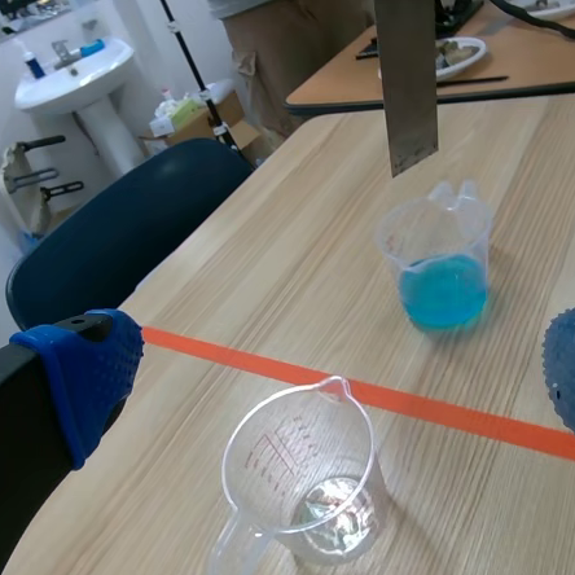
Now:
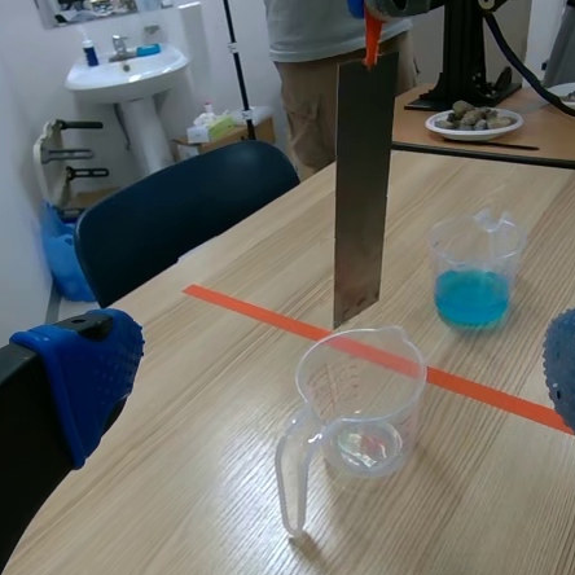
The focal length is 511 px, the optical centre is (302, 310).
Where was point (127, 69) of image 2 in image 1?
[75, 73]
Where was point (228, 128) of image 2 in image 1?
[192, 112]
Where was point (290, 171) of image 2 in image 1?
[239, 163]
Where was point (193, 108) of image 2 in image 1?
[152, 98]
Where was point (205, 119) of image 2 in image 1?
[165, 108]
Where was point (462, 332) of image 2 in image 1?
[438, 338]
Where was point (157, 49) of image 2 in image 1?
[101, 45]
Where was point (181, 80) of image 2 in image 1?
[134, 72]
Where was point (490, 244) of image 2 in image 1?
[454, 224]
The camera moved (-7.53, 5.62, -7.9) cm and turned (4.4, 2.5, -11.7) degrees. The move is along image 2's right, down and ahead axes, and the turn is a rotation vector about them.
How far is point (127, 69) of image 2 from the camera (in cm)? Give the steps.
In image 1: (75, 73)
Lens distortion: small
Without the rotation = (75, 73) rotated by (-4.4, -2.5, 11.7) degrees = (105, 73)
Parallax in x = 105 - 127 = -22 px
Pixels from centre = 105 - 302 = -197 px
Depth = (focal length * move right - pixels from centre * move ahead) / parallax = (511 * (-7.53) - (-197) * (-7.9)) / (-22) = (-3847.83 - 1556.3) / (-22) = -5404.13 / (-22) = 245.6 cm
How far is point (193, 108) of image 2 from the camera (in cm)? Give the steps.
In image 1: (152, 98)
Lens distortion: small
Without the rotation = (152, 98) rotated by (-4.4, -2.5, 11.7) degrees = (174, 113)
Parallax in x = 174 - 193 = -19 px
Pixels from centre = 174 - 302 = -128 px
Depth = (focal length * move right - pixels from centre * move ahead) / parallax = (511 * (-7.53) - (-128) * (-7.9)) / (-19) = (-3847.83 - 1011.2) / (-19) = -4859.03 / (-19) = 255.7 cm
